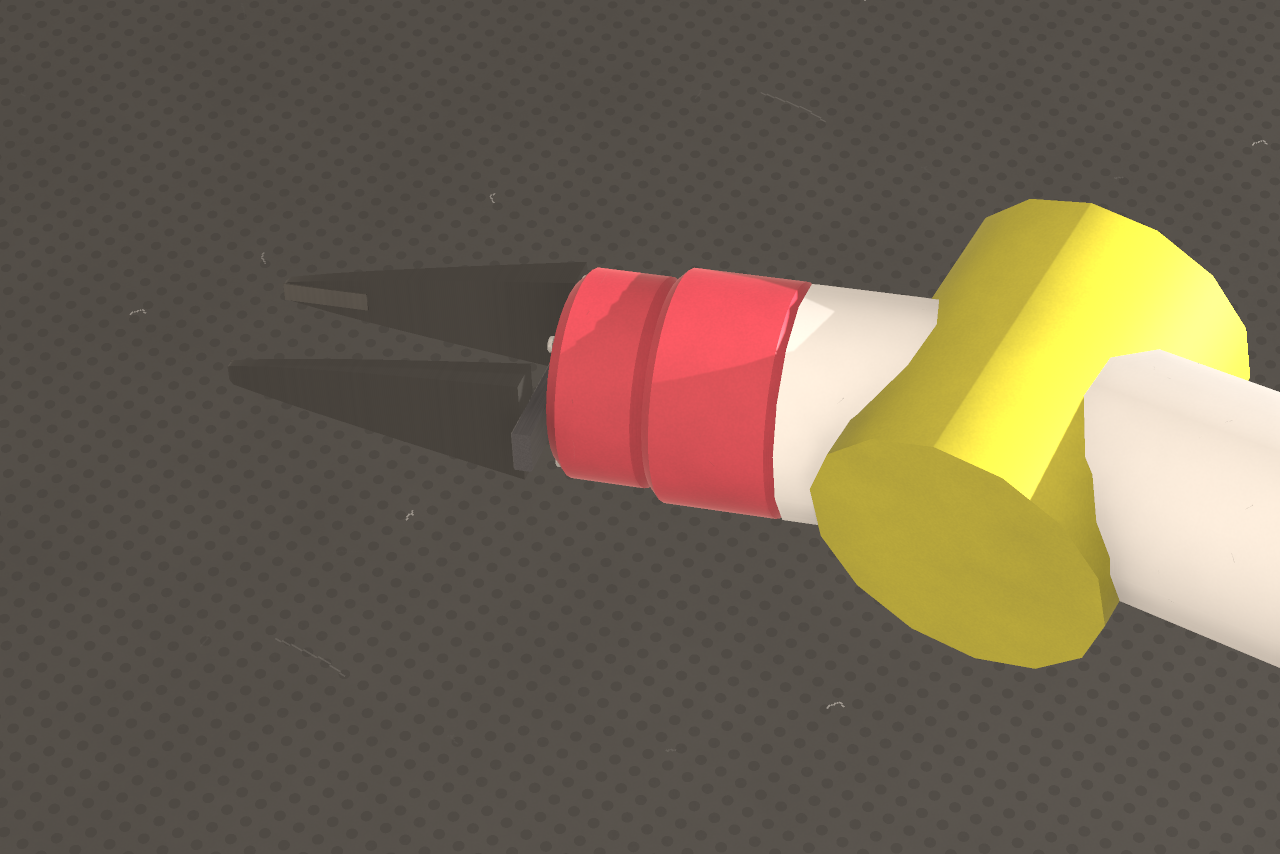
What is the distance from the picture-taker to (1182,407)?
88.1cm

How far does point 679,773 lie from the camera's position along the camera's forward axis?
3.918 feet

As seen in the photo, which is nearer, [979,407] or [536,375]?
[979,407]

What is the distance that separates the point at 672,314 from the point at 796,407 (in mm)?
48

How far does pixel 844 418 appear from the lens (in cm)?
91.7

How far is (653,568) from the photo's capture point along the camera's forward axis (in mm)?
1250

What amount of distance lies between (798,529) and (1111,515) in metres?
0.385

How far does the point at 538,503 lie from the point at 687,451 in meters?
0.340

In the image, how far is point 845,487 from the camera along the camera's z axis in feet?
3.009

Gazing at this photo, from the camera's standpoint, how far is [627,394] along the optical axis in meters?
0.938

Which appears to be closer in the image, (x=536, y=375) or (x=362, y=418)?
(x=362, y=418)

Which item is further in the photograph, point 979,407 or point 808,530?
point 808,530

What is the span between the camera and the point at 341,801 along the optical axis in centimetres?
118.9

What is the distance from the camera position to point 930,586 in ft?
3.057

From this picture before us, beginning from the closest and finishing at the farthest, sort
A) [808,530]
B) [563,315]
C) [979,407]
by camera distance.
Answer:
1. [979,407]
2. [563,315]
3. [808,530]

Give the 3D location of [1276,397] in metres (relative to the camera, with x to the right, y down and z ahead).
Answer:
(0.177, -0.008, 0.882)

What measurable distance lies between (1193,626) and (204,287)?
57.6 centimetres

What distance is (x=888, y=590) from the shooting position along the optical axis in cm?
94.5

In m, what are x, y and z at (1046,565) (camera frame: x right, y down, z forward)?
(0.114, 0.039, 0.893)

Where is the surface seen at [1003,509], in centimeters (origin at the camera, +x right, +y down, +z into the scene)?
(10.1, 2.3, 88.4)

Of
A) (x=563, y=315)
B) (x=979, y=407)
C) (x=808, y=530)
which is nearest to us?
(x=979, y=407)

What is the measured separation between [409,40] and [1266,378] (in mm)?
409

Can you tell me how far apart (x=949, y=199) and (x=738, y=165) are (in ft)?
0.303
